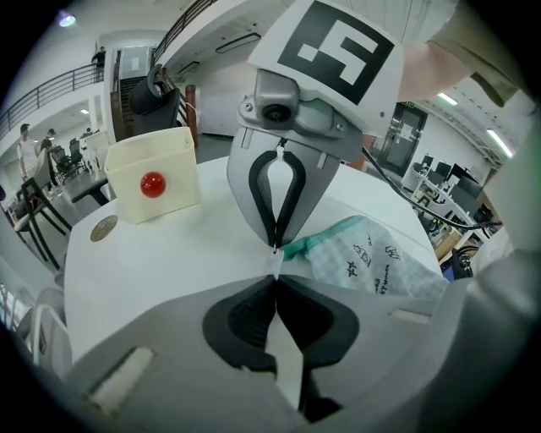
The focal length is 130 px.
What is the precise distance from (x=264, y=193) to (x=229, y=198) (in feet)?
0.323

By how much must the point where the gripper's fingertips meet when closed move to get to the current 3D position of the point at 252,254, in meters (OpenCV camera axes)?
(-0.028, -0.012, 0.018)

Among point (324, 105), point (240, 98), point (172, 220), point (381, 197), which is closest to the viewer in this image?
point (324, 105)

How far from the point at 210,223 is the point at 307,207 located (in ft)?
0.387

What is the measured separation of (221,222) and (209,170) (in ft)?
0.641

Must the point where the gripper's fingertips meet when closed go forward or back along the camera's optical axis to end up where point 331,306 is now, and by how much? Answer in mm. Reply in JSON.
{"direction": "back", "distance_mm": 68}

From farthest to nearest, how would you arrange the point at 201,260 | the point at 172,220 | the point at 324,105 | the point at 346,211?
the point at 346,211 → the point at 172,220 → the point at 201,260 → the point at 324,105

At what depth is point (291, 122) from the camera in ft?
0.301

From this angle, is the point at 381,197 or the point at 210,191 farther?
the point at 381,197

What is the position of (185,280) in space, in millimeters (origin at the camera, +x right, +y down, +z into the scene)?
(-78, 61, 95)

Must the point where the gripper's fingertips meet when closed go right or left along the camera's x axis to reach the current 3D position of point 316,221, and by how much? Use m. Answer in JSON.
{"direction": "right", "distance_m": 0.057}

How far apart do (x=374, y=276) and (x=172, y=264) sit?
0.671ft

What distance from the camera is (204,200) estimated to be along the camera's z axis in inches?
7.49

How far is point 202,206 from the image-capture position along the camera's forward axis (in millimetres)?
176

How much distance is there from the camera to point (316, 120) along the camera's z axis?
3.49 inches

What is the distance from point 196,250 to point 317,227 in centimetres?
15.2

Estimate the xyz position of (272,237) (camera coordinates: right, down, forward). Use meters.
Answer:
(0.001, 0.024, 0.131)

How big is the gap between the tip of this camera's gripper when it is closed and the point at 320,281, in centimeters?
3.6

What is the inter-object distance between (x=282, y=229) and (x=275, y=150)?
0.076m

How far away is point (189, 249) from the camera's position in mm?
121

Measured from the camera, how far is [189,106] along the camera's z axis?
5.672ft

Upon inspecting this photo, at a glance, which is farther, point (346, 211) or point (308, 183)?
point (346, 211)

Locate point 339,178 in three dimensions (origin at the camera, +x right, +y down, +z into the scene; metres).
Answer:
(0.206, -0.109, 0.356)

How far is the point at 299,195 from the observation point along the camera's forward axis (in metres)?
0.118

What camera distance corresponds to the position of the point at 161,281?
8.9cm

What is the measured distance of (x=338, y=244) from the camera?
126mm

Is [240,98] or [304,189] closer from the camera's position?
[304,189]
